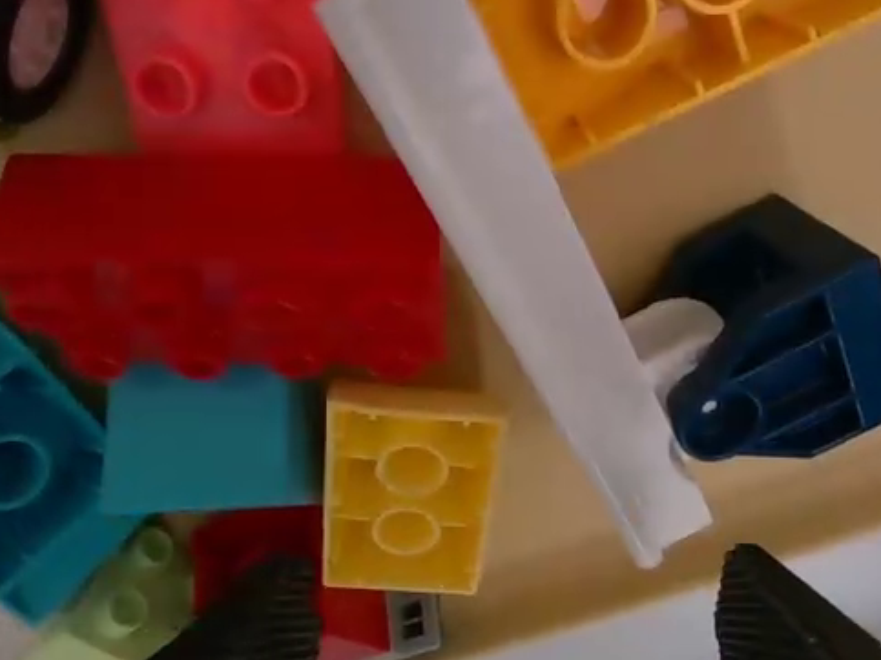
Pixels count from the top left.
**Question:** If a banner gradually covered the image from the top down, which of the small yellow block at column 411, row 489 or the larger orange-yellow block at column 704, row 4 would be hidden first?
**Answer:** the larger orange-yellow block

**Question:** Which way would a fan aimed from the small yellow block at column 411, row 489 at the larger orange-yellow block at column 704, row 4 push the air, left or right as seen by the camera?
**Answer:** right

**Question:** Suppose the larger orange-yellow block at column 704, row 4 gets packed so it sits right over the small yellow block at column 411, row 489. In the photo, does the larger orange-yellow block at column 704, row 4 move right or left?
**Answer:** left

